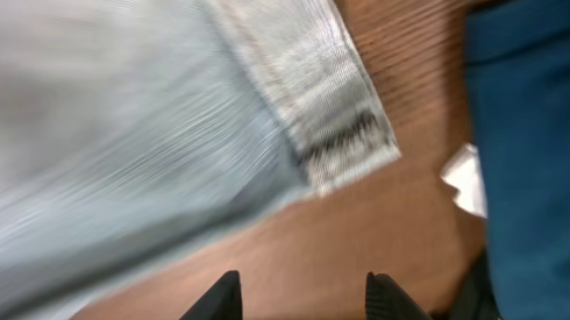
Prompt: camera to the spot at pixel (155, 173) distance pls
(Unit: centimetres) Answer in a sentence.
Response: I'd say 16.0 cm.

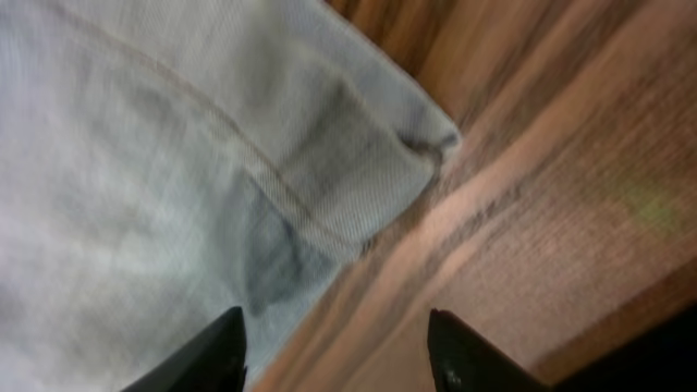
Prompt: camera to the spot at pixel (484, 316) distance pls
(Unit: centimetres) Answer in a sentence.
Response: I'd say 12.7 cm.

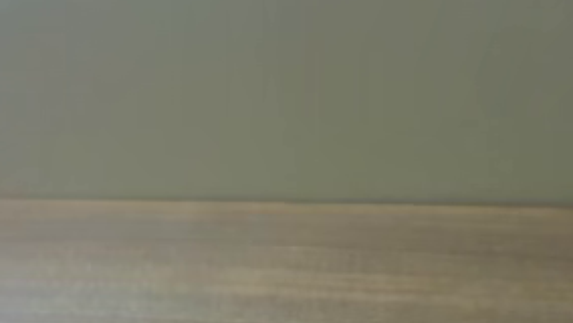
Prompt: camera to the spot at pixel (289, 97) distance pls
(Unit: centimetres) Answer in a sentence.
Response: I'd say 63.3 cm.

